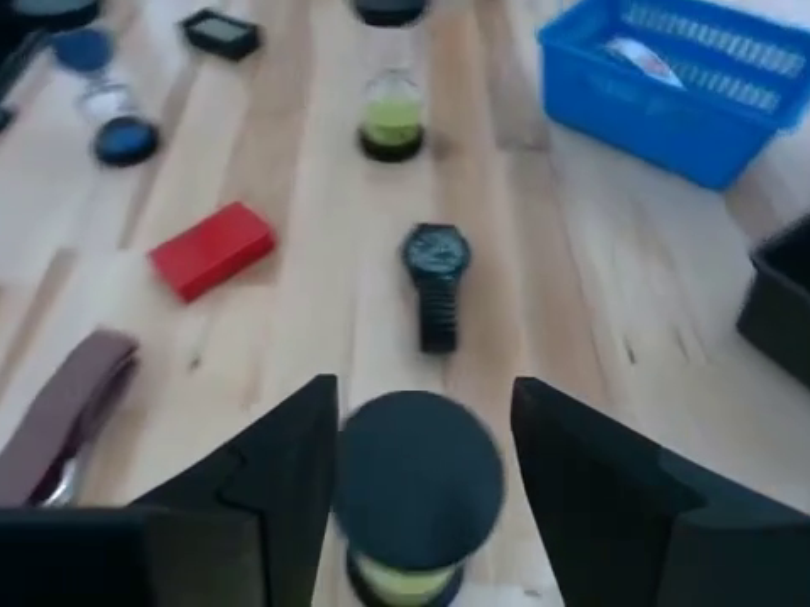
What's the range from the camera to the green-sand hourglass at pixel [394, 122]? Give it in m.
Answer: Its depth is about 0.345m.
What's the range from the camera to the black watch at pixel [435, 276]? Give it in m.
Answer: Its depth is about 0.278m.
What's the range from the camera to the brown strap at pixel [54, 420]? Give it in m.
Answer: Its depth is about 0.231m.
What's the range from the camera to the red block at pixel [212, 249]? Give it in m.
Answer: Its depth is about 0.296m.
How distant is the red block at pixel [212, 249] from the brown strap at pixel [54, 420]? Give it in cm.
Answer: They're about 11.2cm apart.
